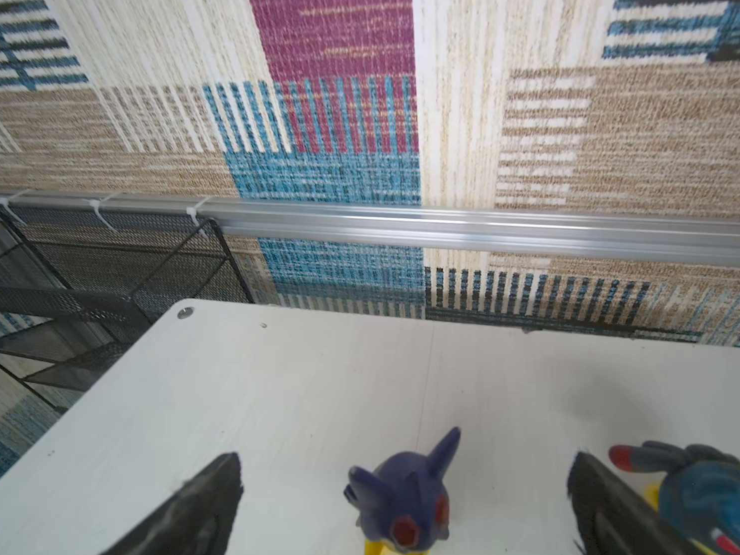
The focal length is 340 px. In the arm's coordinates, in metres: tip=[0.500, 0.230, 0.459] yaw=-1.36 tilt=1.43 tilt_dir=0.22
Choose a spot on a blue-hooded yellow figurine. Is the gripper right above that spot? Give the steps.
Blue-hooded yellow figurine: at (399, 497)
Spot straight below the gripper: (410, 543)
Error right in the picture ~ -0.003 m
Error up in the picture ~ 0.010 m
Picture right, in the arm's axes = (cos(yaw), sin(yaw)) = (cos(-1.36), sin(-1.36)) = (0.209, -0.978)
Picture up, in the arm's axes = (-sin(yaw), cos(yaw)) = (0.978, 0.209)
Move = error right * picture right + error up * picture up = -0.003 * (0.209, -0.978) + 0.010 * (0.978, 0.209) = (0.009, 0.005) m
Target = tip + move = (0.500, 0.230) + (0.009, 0.005) = (0.509, 0.235) m
Length of the move = sqrt(0.009**2 + 0.005**2) = 0.010 m
Lined up (within 0.02 m)? 0.010 < 0.02, so yes
